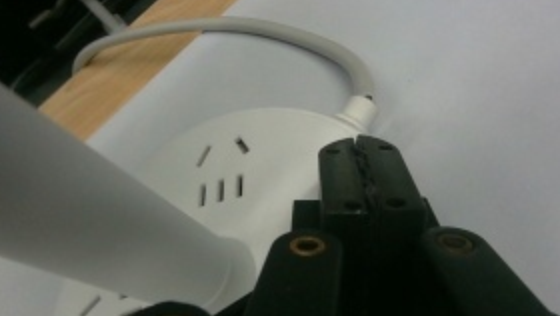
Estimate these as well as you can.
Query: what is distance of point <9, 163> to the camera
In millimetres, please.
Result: 64 mm, roughly.
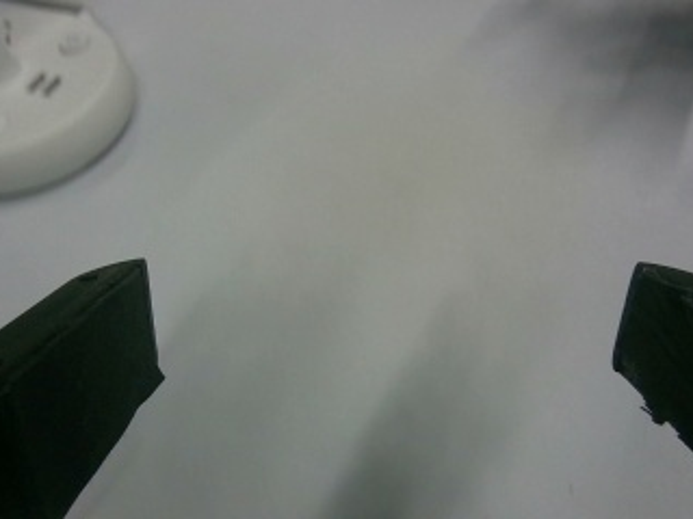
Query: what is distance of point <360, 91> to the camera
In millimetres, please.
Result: 273 mm, roughly.
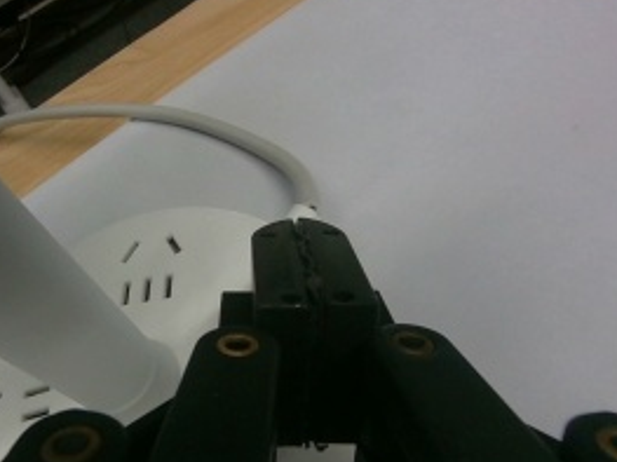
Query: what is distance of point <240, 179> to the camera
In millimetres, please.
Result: 201 mm, roughly.
